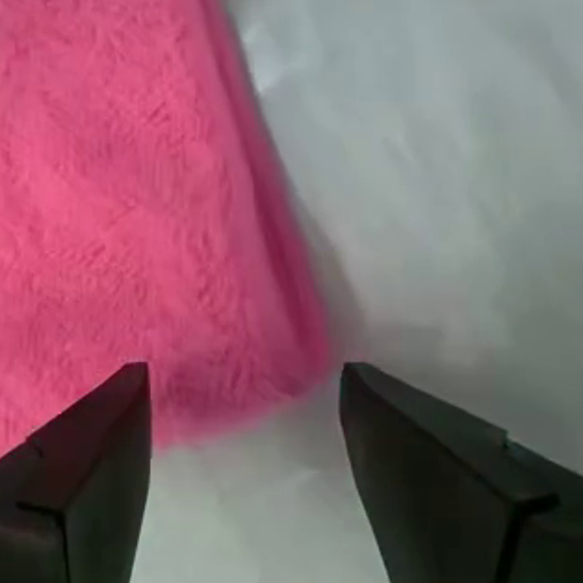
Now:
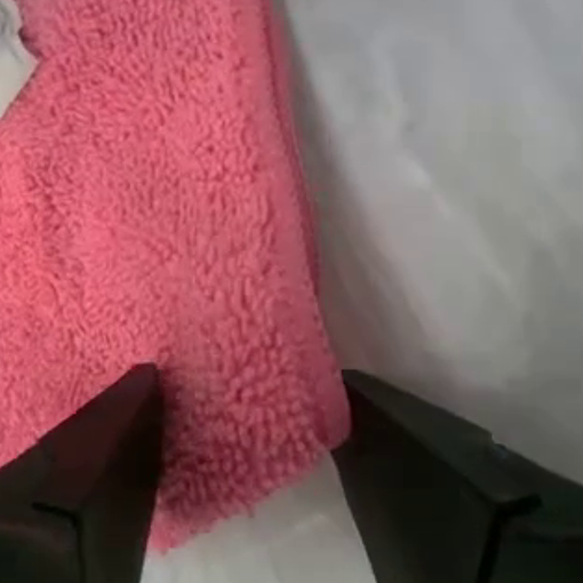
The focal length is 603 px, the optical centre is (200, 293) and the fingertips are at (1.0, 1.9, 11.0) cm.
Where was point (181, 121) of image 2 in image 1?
[129, 84]
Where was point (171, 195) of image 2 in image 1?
[129, 153]
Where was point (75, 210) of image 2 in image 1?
[32, 165]
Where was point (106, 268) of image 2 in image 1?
[67, 216]
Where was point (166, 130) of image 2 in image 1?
[114, 92]
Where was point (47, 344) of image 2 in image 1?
[5, 285]
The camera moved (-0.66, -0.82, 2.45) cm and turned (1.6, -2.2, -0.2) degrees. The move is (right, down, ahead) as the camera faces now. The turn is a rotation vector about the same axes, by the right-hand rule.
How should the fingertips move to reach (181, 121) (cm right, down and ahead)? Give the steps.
Match in image 1: (129, 84)
Lens distortion: small
With the camera's turn undone = (129, 84) rotated by (-1.6, 2.2, 0.2) degrees = (154, 103)
Shift in x = 154 − 181 = -27 px
Pixels from centre = 154 − 200 = -46 px
Depth = (focal length × move right − pixels from centre × move ahead) ÷ shift = (603 × (-0.66) − (-46) × 2.45) ÷ (-27) = (-397.98 − (-112.7)) ÷ (-27) = -285.28 ÷ (-27) = 10.6 cm
Right of the camera = (x − centre x) × depth ÷ focal length = (181 − 200) × 10.6 ÷ 603 = -0.3 cm
Down from the camera = (y − centre y) × depth ÷ focal length = (121 − 293) × 10.6 ÷ 603 = -3.0 cm
From the fingertips = (right, down, depth) − fingertips = (-0.3, -3.0, 10.6) − (1.0, 1.9, 11.0) = (-1.3, -4.9, -0.4) cm
Would the fingertips close on that exact spot? no
